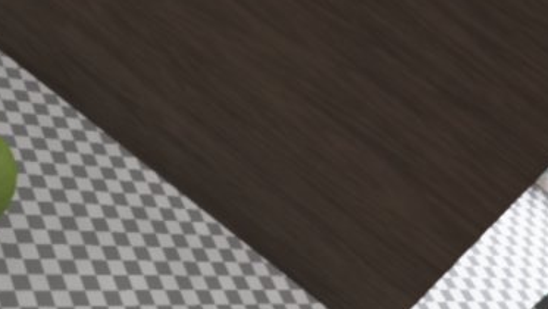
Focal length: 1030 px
Depth comparison of the point at column 509, row 225 and the point at column 238, row 106: the farther is the point at column 509, row 225.
The distance from the camera to the point at column 388, row 143 is 808 millimeters.
The camera depth at the point at column 191, row 53 is 835 millimeters.
The actual distance between the point at column 191, row 53 and the point at column 388, row 143 is close to 173 millimeters.
Measured from the camera, the point at column 323, row 256 is 871 millimeters away.
In this image, the depth of the point at column 125, row 262 is roughly 797 millimeters.
